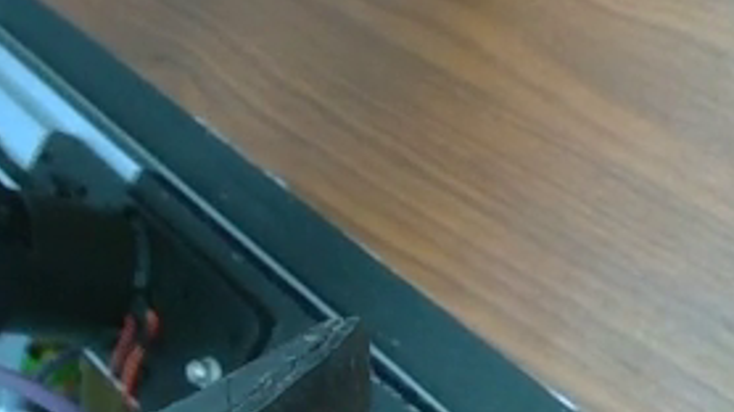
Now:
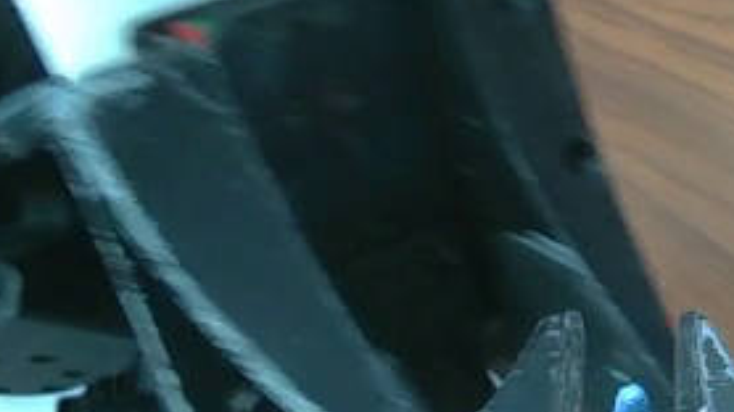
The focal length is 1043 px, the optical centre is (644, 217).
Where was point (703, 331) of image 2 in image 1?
moved
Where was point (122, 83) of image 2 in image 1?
out of view
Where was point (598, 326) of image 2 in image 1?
moved
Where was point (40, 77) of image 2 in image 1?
out of view
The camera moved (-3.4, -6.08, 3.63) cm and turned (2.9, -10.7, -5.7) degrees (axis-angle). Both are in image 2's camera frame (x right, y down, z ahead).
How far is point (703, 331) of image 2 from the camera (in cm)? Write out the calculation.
Same point in image 1: it moved, so can't triangulate
Depth ~ 13.5 cm
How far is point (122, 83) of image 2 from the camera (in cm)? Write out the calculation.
Same point in image 1: out of view, so can't triangulate
Depth ~ 15.4 cm
